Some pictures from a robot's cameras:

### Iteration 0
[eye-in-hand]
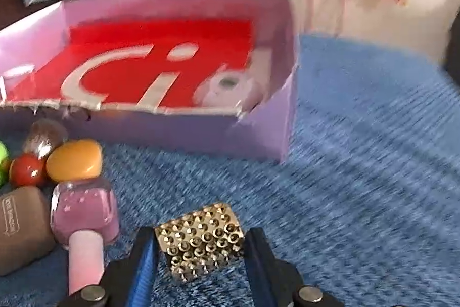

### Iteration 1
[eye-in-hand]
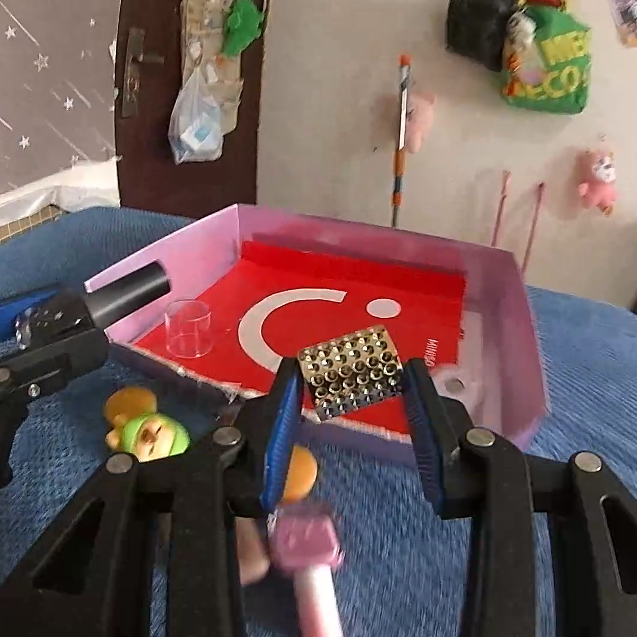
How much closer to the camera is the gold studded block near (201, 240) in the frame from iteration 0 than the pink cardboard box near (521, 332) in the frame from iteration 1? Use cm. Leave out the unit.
14.1

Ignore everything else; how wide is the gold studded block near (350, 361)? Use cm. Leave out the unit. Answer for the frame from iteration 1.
3.0

